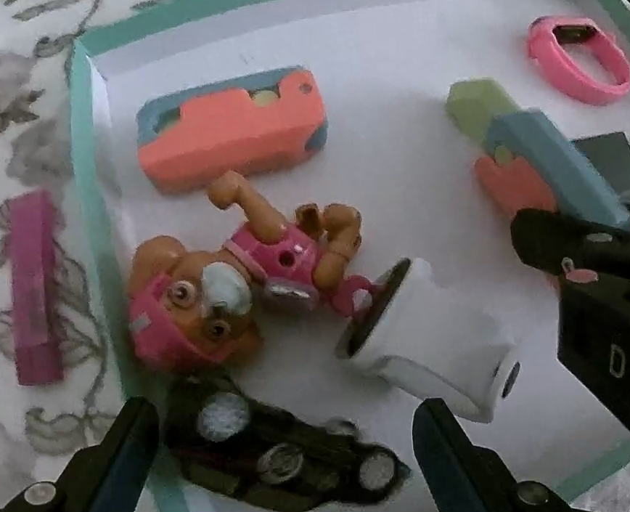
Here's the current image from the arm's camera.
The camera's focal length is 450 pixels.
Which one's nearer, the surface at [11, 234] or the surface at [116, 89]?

surface at [11, 234]

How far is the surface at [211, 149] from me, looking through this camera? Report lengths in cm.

15.0

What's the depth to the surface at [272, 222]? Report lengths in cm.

13.4

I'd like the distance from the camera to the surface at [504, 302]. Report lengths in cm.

16.0

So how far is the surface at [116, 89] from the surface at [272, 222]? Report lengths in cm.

11.4

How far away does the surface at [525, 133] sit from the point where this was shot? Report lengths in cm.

13.8

